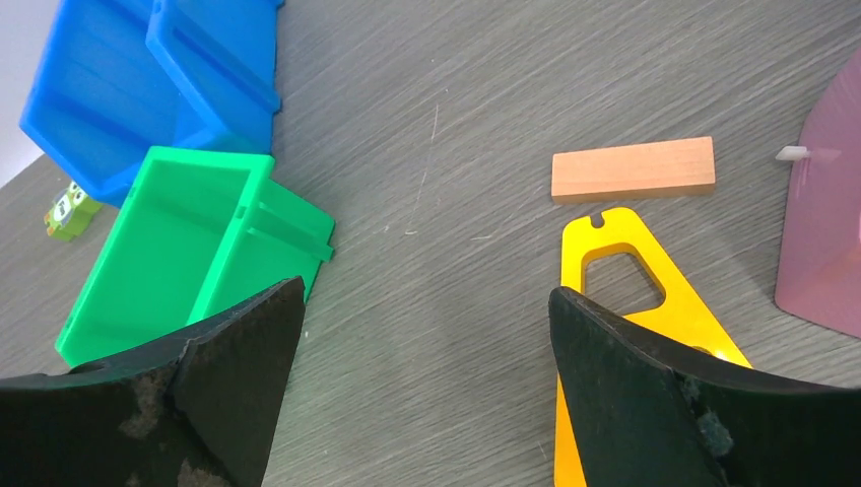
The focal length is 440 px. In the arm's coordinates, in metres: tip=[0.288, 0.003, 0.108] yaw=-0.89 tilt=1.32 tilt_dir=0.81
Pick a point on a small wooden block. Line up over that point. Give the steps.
Small wooden block: at (662, 169)
Where the gripper would land: (510, 343)
Offset right in the image ≈ 0.087 m
Offset up in the image ≈ 0.074 m
Image right, in the arm's axes = (cos(yaw), sin(yaw)) = (cos(-0.89), sin(-0.89)) = (0.629, -0.777)
Image up, in the arm's axes = (-sin(yaw), cos(yaw)) = (0.777, 0.629)
Move = offset right × image right + offset up × image up = 0.087 × (0.629, -0.777) + 0.074 × (0.777, 0.629) = (0.112, -0.021) m
Target = tip + move = (0.288, 0.003) + (0.112, -0.021) = (0.400, -0.018) m
Length of the move = √(0.112² + (-0.021)²) = 0.114 m
Already lined up (within 0.02 m)? 0.114 ≥ 0.02, so no
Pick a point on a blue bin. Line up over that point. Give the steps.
Blue bin: at (141, 107)
Where the gripper would land: (510, 343)
Offset right in the image ≈ -0.311 m
Offset up in the image ≈ 0.230 m
Image right, in the arm's axes = (cos(yaw), sin(yaw)) = (cos(-0.89), sin(-0.89)) = (0.629, -0.777)
Image up, in the arm's axes = (-sin(yaw), cos(yaw)) = (0.777, 0.629)
Move = offset right × image right + offset up × image up = -0.311 × (0.629, -0.777) + 0.230 × (0.777, 0.629) = (-0.017, 0.386) m
Target = tip + move = (0.288, 0.003) + (-0.017, 0.386) = (0.271, 0.389) m
Length of the move = √((-0.017)² + 0.386²) = 0.386 m
Already lined up (within 0.02 m)? 0.386 ≥ 0.02, so no
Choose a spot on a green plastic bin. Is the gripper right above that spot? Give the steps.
Green plastic bin: at (192, 251)
Where the gripper would land: (510, 343)
Offset right in the image ≈ -0.224 m
Offset up in the image ≈ 0.080 m
Image right, in the arm's axes = (cos(yaw), sin(yaw)) = (cos(-0.89), sin(-0.89)) = (0.629, -0.777)
Image up, in the arm's axes = (-sin(yaw), cos(yaw)) = (0.777, 0.629)
Move = offset right × image right + offset up × image up = -0.224 × (0.629, -0.777) + 0.080 × (0.777, 0.629) = (-0.079, 0.224) m
Target = tip + move = (0.288, 0.003) + (-0.079, 0.224) = (0.209, 0.227) m
Length of the move = √((-0.079)² + 0.224²) = 0.238 m
Lined up (within 0.02 m)? 0.238 ≥ 0.02, so no
